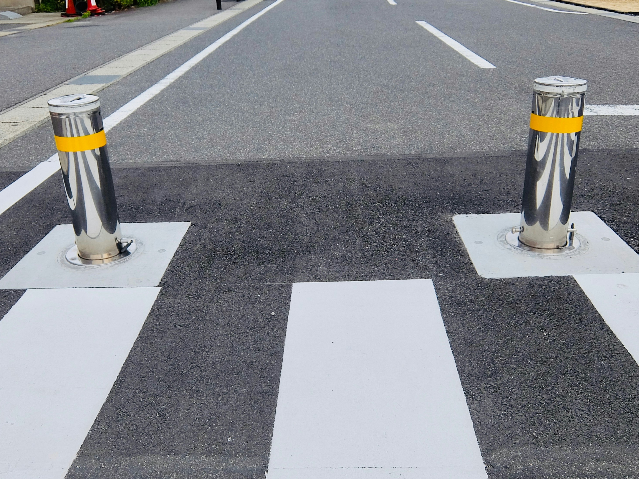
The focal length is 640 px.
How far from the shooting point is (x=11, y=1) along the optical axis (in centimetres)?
1982

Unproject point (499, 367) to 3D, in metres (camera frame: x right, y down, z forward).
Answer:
(0.75, 0.54, 2.67)

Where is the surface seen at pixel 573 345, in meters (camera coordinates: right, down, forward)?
(1.12, 0.46, 2.81)

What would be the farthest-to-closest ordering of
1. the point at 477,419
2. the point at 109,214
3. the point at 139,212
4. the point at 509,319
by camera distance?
the point at 139,212, the point at 109,214, the point at 509,319, the point at 477,419

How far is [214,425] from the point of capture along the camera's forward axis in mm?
2377

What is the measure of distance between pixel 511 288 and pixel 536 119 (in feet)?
3.00

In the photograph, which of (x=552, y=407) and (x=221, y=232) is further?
(x=221, y=232)

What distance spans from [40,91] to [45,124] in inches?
74.1

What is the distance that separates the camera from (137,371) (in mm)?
2717

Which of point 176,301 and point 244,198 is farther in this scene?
point 244,198

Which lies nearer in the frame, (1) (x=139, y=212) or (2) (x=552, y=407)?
(2) (x=552, y=407)

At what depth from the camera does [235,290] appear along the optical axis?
3357 mm

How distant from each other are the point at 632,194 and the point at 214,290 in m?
2.99

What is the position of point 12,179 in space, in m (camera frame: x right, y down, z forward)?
(-2.48, -0.49, 5.14)

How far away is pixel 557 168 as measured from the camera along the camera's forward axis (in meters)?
3.49

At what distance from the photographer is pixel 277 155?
5.54m

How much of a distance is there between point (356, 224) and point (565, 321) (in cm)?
153

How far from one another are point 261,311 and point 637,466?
1744 mm

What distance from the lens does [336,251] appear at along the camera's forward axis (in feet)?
12.4

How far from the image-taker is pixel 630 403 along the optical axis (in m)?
2.45

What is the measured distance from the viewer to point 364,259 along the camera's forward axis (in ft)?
12.0

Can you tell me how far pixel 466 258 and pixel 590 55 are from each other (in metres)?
7.62

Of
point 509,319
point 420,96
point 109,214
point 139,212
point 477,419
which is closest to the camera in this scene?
point 477,419
